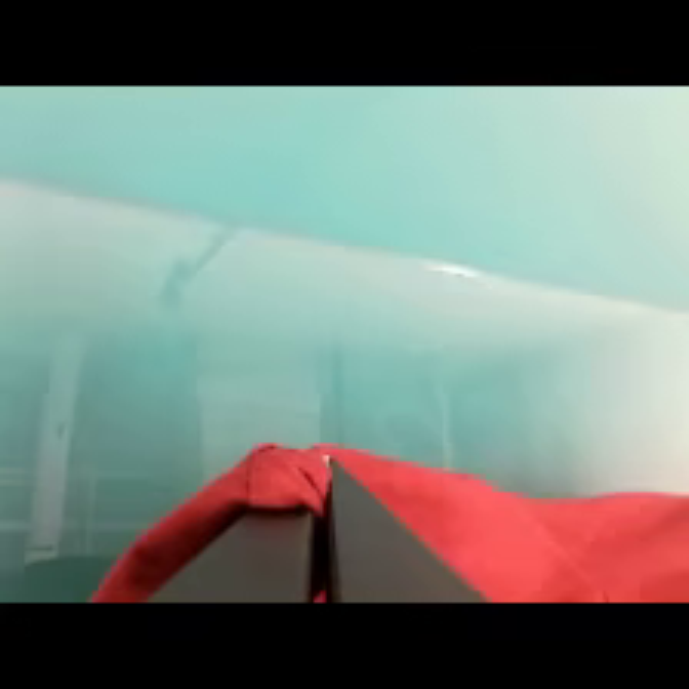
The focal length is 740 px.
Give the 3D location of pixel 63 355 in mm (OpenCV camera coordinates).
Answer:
(-106, 0, 304)

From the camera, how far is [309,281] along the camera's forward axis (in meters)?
0.38

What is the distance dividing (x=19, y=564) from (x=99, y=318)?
0.343ft

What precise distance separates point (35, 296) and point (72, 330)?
20mm

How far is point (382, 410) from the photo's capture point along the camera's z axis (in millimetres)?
374

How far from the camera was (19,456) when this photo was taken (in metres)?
0.28

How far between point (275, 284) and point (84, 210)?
0.313ft

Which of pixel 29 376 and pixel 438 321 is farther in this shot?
pixel 438 321

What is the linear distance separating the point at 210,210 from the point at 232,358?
7.4 centimetres

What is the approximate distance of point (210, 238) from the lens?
0.36 metres

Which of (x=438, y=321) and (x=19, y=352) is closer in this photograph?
(x=19, y=352)

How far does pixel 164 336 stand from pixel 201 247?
0.05 m

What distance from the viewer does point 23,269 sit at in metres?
0.31

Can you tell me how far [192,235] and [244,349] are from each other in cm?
6.0

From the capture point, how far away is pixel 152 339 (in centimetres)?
32.6

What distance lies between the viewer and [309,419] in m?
0.35

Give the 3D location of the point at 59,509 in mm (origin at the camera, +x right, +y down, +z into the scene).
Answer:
(-102, 60, 288)

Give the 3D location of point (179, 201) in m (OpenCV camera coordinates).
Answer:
(-0.067, -0.073, 0.350)

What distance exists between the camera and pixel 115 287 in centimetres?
32.4

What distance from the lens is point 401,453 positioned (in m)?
0.37
